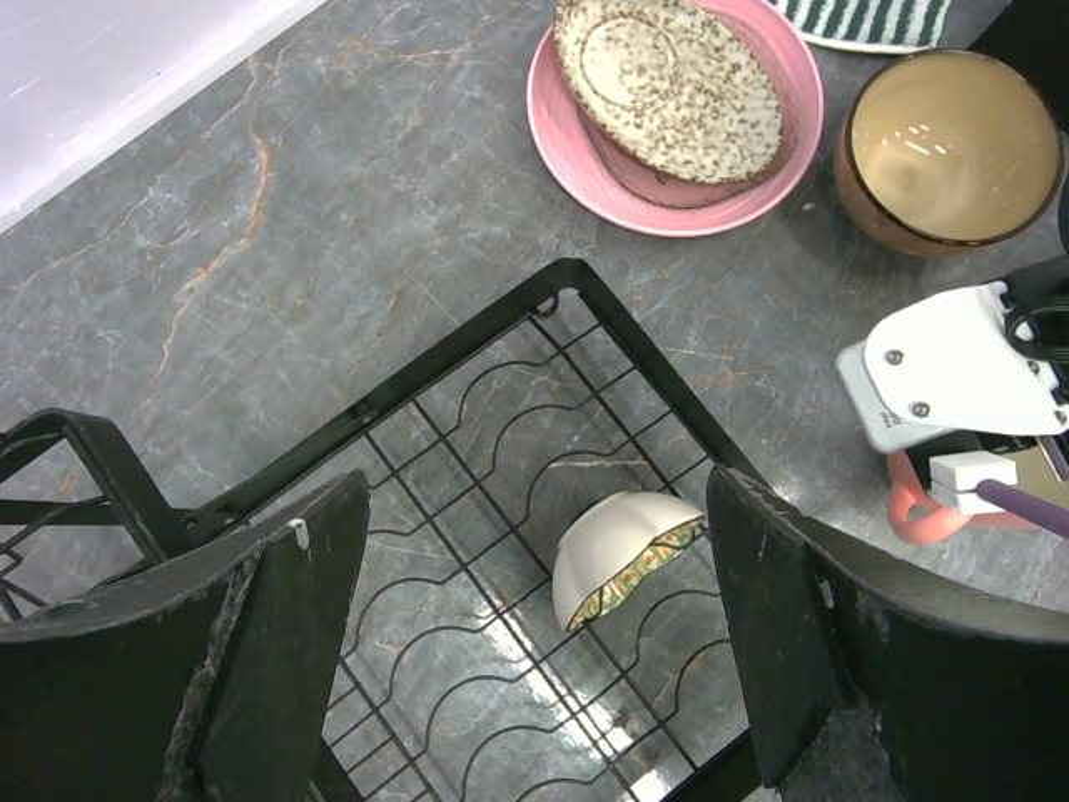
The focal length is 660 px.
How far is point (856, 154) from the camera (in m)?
0.413
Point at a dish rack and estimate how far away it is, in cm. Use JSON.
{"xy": [547, 408], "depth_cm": 42.9}
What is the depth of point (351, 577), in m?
0.136
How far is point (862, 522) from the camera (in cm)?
41.6
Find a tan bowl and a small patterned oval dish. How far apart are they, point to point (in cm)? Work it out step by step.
Tan bowl: pixel (947, 151), depth ≈ 43.5 cm
Small patterned oval dish: pixel (658, 71), depth ≈ 44.0 cm
Difference across the image ≈ 20.1 cm
Depth difference = 44.0 - 43.5 = 0.5 cm
Straight-line distance = √(difference across the image² + depth difference²) = √(20.1² + 0.5²) = 20.1 cm
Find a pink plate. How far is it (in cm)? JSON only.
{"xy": [555, 116], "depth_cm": 44.1}
